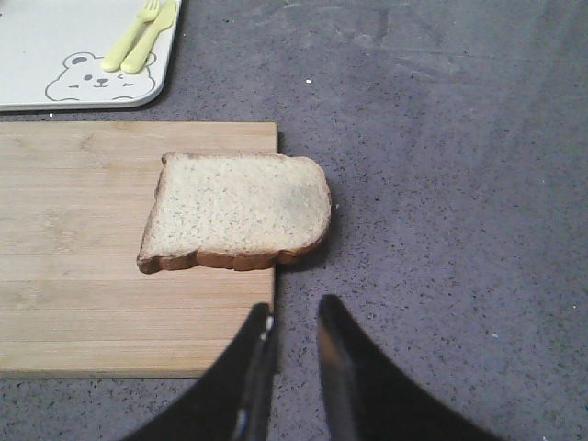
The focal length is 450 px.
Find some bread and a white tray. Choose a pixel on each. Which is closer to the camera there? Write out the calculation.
Bread: at (242, 211), depth ≈ 34.3 cm
White tray: at (56, 40), depth ≈ 55.0 cm
Compare the depths: 34.3 < 55.0
Closer to the camera: bread
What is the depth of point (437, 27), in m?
0.578
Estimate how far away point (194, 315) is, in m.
0.308
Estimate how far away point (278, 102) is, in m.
0.483
